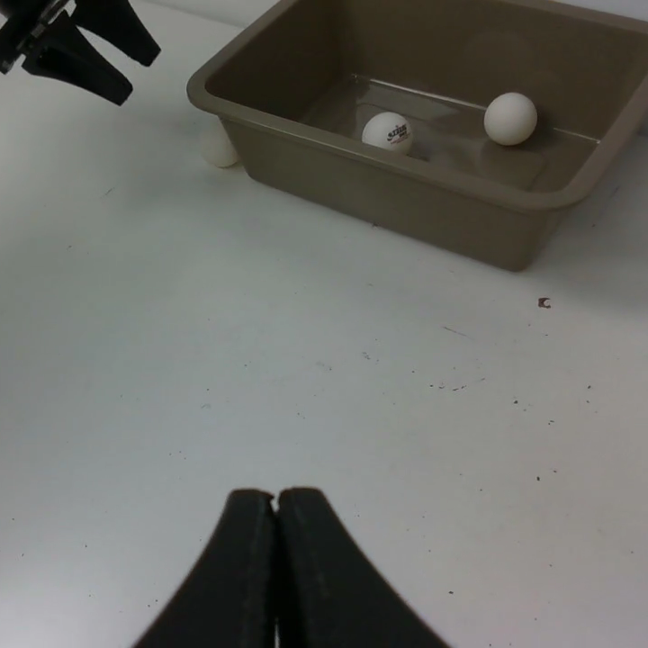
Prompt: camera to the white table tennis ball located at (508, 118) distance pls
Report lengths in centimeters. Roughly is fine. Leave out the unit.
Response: 64

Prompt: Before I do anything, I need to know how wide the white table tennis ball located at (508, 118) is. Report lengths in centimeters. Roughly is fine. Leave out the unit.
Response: 4

